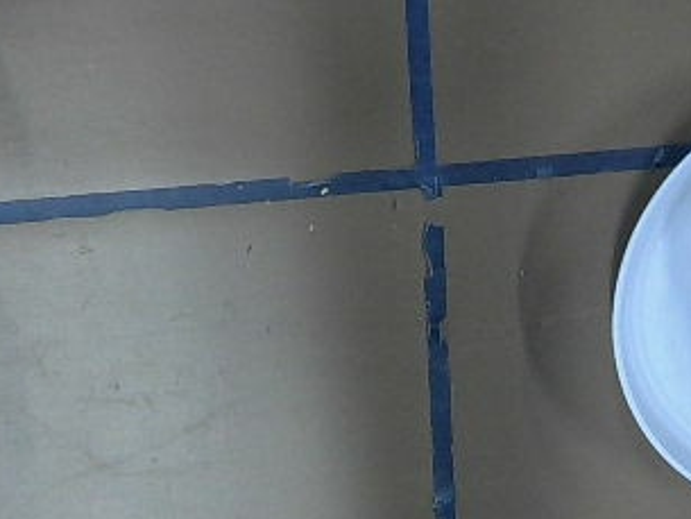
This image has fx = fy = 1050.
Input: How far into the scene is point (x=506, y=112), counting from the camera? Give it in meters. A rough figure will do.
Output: 0.48 meters
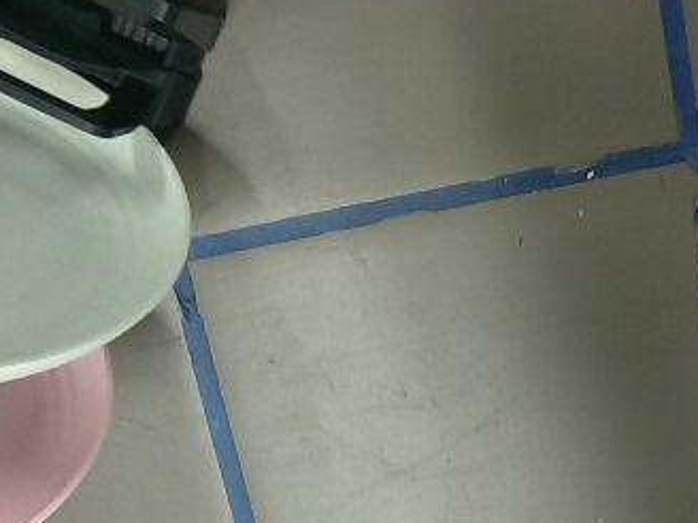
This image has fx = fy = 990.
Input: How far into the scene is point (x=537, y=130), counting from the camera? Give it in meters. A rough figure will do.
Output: 0.44 meters
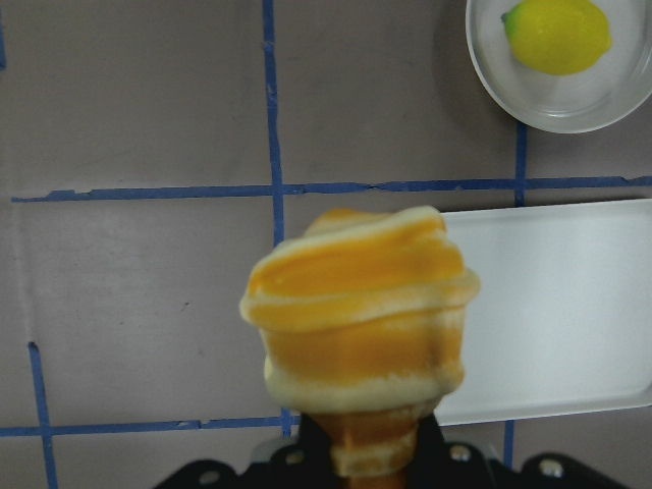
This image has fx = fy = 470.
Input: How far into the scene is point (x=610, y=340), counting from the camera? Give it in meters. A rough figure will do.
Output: 0.49 meters
